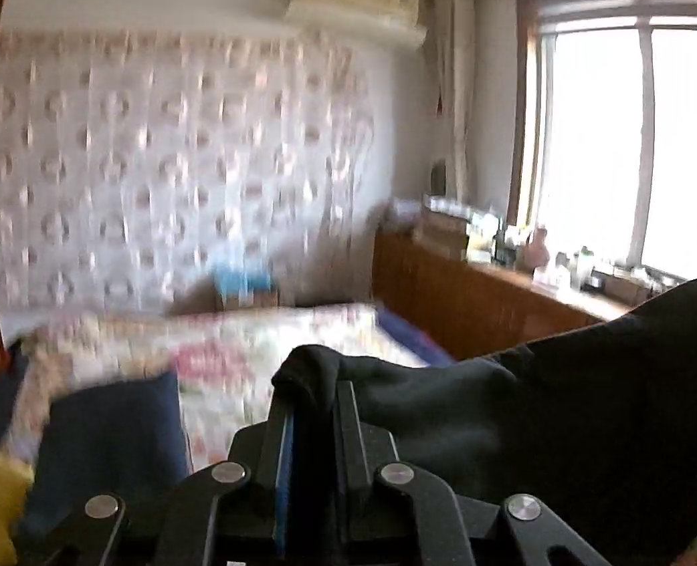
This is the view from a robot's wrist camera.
Q1. Give me the depth of pixel (512, 180).
Options: 2.2 m | 3.6 m
A1. 2.2 m

Q2. How far are the navy cloth at (108, 447) and the floral cover at (257, 353) from each other?
Options: 1.7 m | 1.0 m
A2. 1.0 m

Q3. Based on this photo, what's the distance between pixel (285, 82) and the wooden cabinet at (491, 299)?
Options: 1.6 m | 0.4 m | 0.7 m | 0.2 m
A3. 1.6 m

